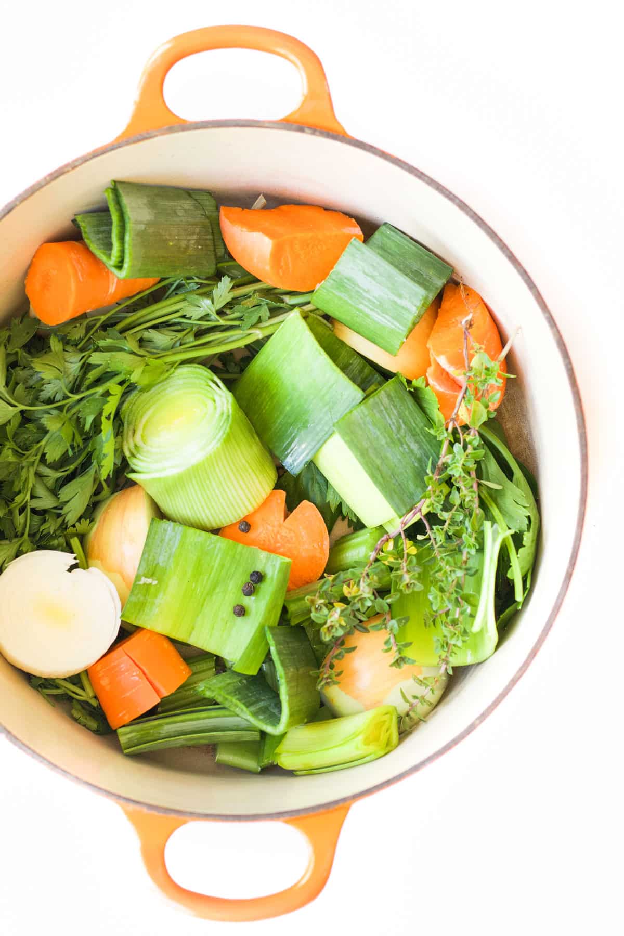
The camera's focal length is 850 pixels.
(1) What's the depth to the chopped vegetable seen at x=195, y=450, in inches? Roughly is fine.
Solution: 13
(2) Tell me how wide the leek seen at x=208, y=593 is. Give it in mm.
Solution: 46
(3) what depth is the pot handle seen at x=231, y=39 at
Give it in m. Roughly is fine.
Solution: 0.30
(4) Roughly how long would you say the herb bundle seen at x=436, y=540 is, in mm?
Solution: 148
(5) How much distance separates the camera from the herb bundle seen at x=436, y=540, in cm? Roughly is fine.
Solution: 32
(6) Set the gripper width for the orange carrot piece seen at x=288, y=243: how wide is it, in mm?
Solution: 33
